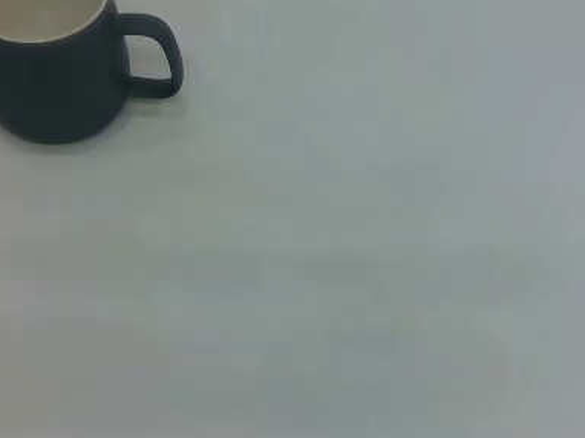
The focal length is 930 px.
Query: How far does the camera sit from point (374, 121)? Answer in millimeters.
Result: 610 millimeters.
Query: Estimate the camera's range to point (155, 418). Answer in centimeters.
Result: 48.7 centimeters.
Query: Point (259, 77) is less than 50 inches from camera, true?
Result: Yes.
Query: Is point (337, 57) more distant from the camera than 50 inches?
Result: No.
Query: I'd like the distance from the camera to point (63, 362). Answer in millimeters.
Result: 502 millimeters.
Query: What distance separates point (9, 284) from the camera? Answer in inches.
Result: 20.7 inches.
